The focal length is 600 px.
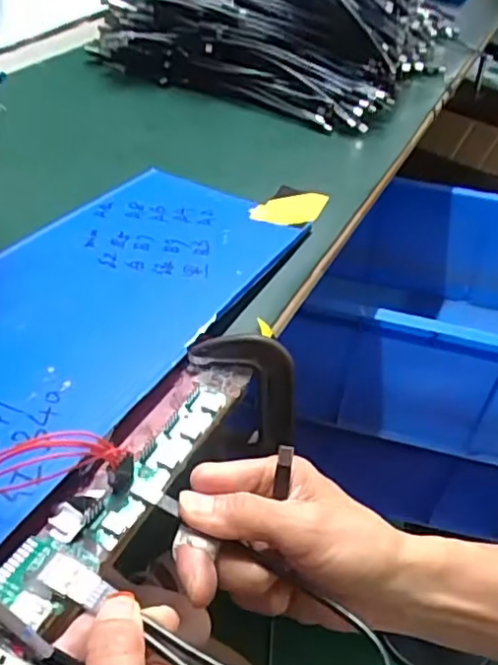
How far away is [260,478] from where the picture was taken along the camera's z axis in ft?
0.872

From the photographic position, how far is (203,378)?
0.323 meters

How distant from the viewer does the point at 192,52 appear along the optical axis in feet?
2.063

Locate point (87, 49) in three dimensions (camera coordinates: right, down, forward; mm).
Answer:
(-174, -303, 683)

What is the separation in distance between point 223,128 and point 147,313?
12.23 inches

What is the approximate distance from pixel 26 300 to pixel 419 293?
2.215 feet

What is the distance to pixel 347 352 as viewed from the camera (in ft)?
2.037

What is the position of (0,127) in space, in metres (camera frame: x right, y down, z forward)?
(-0.223, -0.183, 0.564)

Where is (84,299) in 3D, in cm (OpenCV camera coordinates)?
(-9.7, -1.8, 35.8)

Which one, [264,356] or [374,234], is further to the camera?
[374,234]

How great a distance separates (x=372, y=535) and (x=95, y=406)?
144 millimetres

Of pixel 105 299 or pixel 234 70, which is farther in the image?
pixel 234 70

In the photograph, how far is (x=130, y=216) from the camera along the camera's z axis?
1.446 feet

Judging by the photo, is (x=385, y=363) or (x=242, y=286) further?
(x=385, y=363)

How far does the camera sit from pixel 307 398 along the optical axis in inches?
25.92

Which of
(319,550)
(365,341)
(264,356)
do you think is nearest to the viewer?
(319,550)

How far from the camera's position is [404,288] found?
0.896 metres

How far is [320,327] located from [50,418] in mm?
366

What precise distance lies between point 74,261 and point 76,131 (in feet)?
0.824

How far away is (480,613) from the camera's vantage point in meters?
0.263

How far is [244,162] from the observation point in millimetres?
576

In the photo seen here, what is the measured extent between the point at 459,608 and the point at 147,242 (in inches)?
11.50

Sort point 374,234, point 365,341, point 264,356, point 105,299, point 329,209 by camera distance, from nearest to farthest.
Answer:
point 264,356, point 105,299, point 329,209, point 365,341, point 374,234
